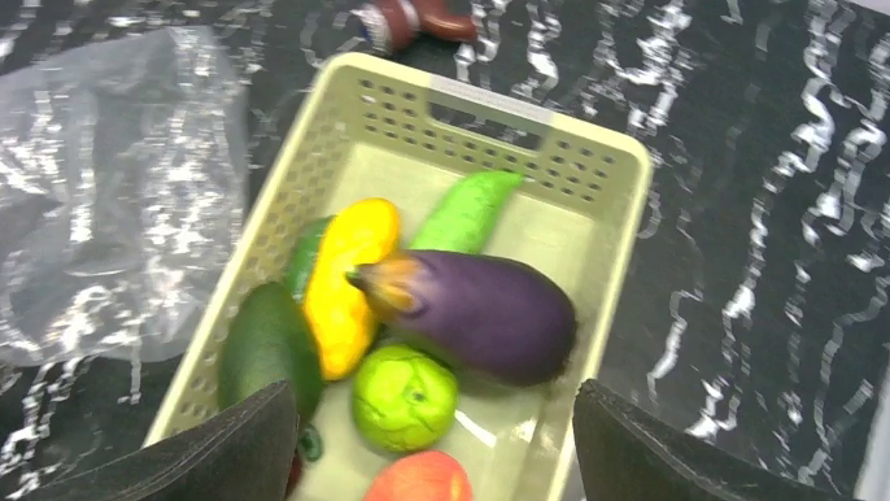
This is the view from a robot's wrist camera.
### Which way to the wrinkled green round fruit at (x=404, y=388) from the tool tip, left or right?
Left.

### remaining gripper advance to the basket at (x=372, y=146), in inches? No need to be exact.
Around 11 inches.

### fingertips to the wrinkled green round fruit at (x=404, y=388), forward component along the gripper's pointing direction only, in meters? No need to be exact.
Around 0.10 meters.

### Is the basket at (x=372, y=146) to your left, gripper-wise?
Yes.

